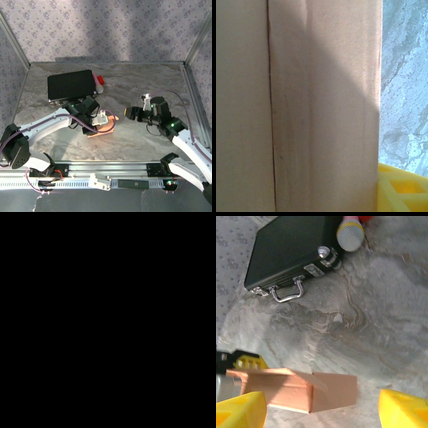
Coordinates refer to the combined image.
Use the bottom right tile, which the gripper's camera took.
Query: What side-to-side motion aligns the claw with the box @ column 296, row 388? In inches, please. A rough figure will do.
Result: Left: 1 inch
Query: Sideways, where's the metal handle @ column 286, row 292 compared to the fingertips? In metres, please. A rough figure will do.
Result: Left: 0.09 metres
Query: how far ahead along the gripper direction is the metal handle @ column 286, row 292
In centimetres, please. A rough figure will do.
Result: 42 centimetres
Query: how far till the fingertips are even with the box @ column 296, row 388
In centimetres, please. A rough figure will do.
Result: 9 centimetres
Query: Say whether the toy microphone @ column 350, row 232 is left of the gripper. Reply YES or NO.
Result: NO
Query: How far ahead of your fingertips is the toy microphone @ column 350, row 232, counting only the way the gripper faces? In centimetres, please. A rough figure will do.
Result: 31 centimetres
